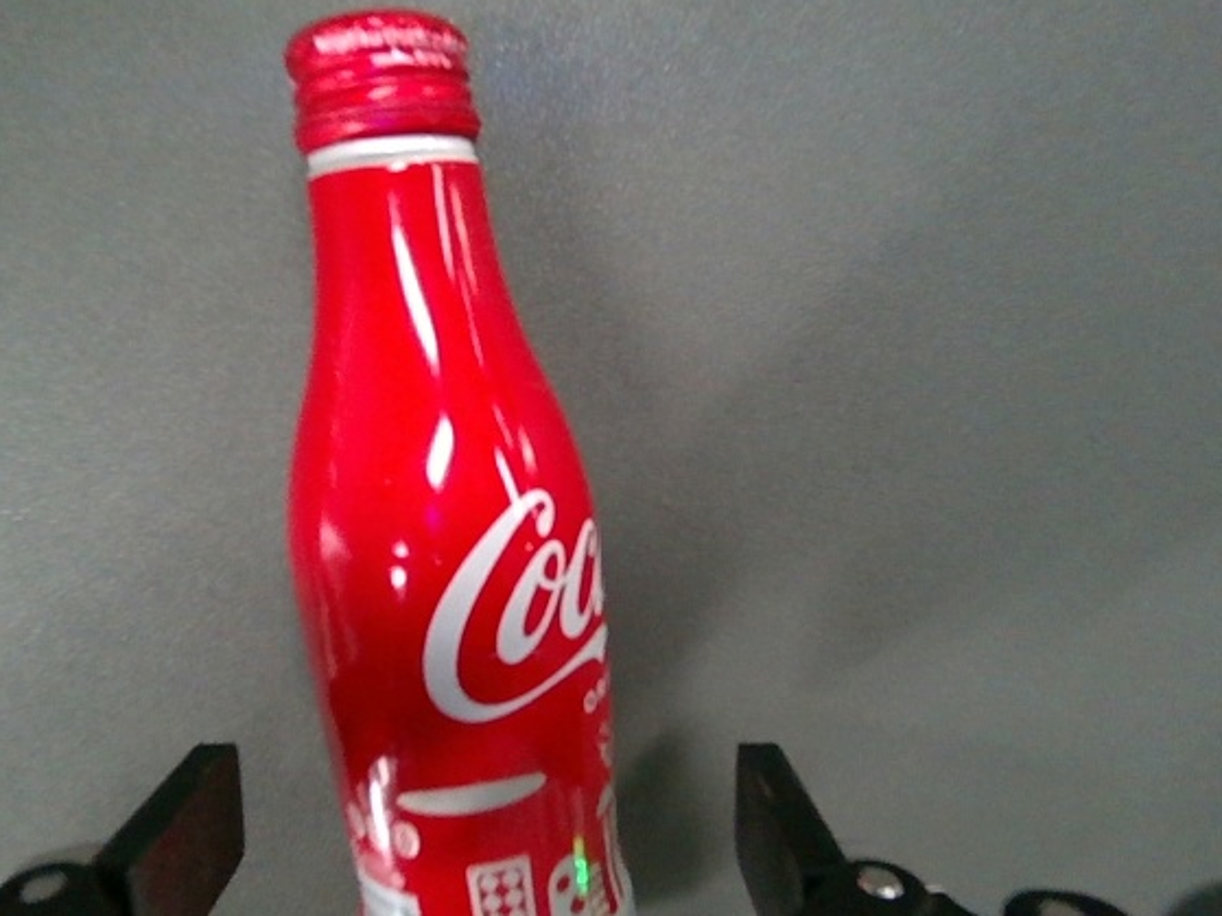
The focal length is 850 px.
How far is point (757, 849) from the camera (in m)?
0.123
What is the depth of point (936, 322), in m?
0.169
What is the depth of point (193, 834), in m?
0.121
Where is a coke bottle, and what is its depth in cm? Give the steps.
Location: (442, 519)
Edges: (290, 536), (586, 488)
Apparent size = √((586 - 290)² + (536 - 488)²) = 300 px
Physical size ≈ 4.4 cm
Depth = focal length × physical size / apparent size = 850 × 4.4 / 300 = 12.5 cm
